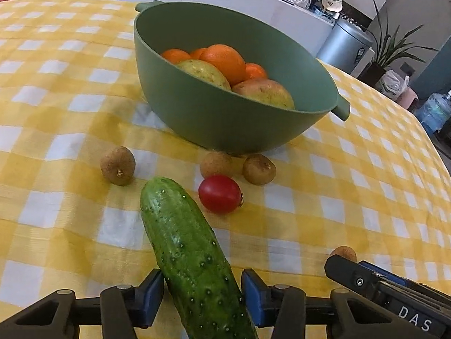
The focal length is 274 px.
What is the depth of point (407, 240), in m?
0.266
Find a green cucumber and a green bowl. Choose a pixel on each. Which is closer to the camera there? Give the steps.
Green cucumber: at (193, 259), depth ≈ 13.3 cm
Green bowl: at (204, 120), depth ≈ 18.5 cm
Depths: 13.3 < 18.5
Closer: green cucumber
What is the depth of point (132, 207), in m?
0.186
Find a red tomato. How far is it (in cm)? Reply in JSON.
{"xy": [220, 194], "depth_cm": 19.0}
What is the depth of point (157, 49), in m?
0.238
